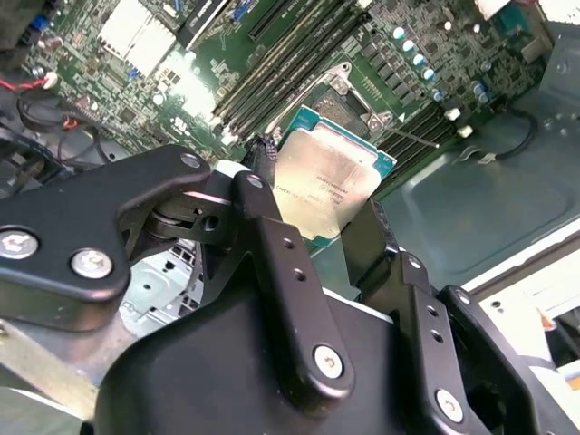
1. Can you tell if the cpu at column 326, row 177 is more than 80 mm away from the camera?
Yes
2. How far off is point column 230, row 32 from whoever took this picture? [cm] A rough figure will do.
I'd say 28 cm.
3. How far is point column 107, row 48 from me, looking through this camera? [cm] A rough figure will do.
It's roughly 28 cm from the lens.
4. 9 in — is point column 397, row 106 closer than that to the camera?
No
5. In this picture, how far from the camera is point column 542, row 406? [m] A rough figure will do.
0.08 m from the camera.
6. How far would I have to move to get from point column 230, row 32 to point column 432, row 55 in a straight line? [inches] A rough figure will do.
The distance is about 6 in.
